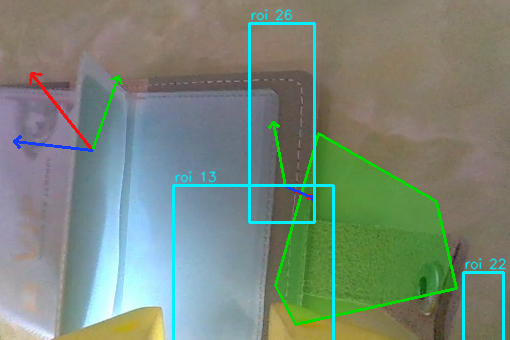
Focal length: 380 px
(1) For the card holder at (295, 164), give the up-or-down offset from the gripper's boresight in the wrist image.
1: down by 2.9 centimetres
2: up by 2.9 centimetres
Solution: 2
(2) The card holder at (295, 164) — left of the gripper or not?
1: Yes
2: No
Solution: 2
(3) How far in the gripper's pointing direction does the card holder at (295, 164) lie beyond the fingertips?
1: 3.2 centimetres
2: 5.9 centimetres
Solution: 1
